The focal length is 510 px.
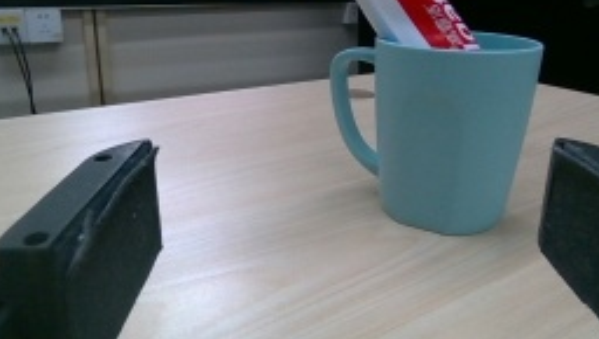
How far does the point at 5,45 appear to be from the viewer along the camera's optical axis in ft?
4.12

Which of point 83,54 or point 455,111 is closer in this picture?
point 455,111

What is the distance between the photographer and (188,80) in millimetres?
1602

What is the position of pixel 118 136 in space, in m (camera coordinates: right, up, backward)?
(-0.152, 0.028, -0.426)

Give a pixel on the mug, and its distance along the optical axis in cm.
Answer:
[441,136], 25.7 cm

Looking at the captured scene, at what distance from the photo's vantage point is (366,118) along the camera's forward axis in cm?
49.4

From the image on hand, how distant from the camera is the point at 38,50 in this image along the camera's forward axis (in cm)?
131.5

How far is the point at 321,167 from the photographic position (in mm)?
369

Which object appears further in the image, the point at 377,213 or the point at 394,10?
the point at 377,213

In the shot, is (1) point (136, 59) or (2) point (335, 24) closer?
(1) point (136, 59)

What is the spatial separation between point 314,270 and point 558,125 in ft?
1.14

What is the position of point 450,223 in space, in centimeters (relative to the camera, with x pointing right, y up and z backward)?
(8.2, -2.9, -28.0)

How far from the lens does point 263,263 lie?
0.25 meters

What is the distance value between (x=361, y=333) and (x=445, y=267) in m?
0.07

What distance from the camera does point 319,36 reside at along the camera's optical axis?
71.88 inches

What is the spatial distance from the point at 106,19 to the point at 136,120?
1.07 m

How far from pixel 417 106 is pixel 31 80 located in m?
1.34

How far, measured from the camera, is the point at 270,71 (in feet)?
5.79
